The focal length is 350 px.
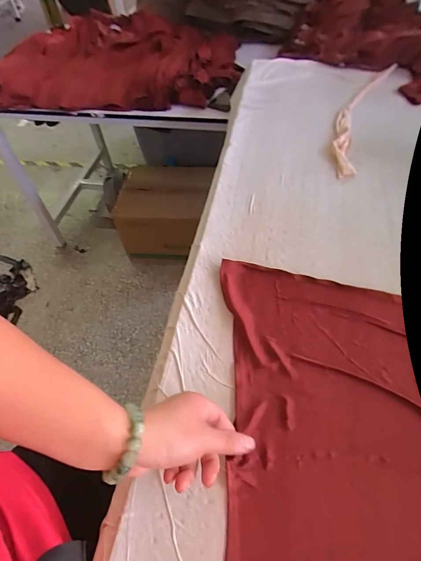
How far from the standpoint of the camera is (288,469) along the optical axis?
1.265 feet

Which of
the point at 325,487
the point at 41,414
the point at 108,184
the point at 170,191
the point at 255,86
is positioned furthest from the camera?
the point at 108,184

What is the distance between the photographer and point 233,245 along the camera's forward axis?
23.42 inches

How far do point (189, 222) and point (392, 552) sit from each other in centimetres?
130.2

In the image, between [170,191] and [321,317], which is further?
[170,191]

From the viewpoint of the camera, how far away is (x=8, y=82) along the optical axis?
131.1cm

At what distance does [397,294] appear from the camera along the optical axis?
51.4 cm

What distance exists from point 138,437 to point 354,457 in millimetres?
249

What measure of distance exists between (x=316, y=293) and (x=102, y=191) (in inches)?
72.97

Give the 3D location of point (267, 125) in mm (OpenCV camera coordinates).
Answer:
(139, -379, 850)

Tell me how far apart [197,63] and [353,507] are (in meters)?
1.325

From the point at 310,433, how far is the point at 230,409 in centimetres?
9.8

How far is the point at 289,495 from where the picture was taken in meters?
0.372

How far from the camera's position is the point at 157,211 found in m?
1.518

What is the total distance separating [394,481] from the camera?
1.228 feet

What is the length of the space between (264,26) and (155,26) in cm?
43.8

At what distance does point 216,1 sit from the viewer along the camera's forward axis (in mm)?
1385

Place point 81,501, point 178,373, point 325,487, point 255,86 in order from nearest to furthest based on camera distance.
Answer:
point 325,487 → point 178,373 → point 81,501 → point 255,86

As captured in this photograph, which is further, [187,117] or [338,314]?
[187,117]

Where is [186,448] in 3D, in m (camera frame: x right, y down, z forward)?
(-0.022, 0.156, 0.323)

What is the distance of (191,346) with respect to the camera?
1.592 ft

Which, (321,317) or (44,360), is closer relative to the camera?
(44,360)

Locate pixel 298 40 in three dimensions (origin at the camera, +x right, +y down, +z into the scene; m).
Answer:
(0.304, -0.828, 1.200)
